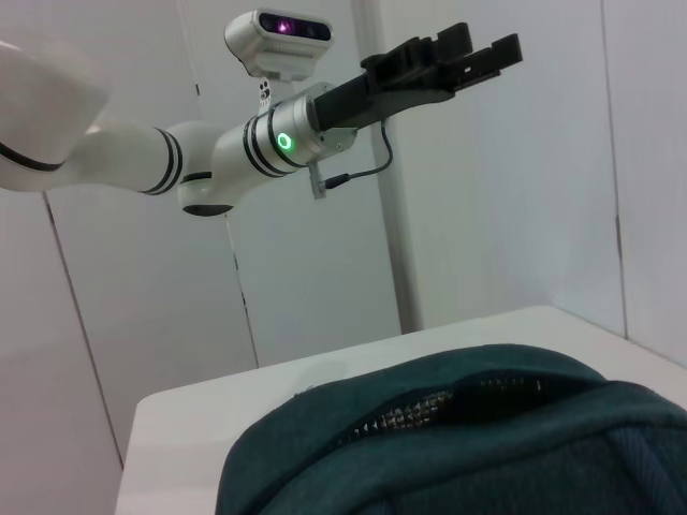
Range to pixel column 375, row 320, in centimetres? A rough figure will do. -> ~149 cm
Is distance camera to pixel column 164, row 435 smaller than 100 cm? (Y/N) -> Y
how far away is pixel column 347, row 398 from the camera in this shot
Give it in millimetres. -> ~313 mm
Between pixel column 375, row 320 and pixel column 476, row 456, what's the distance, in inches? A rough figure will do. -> ~49 in
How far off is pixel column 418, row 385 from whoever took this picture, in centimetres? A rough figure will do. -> ~31 cm
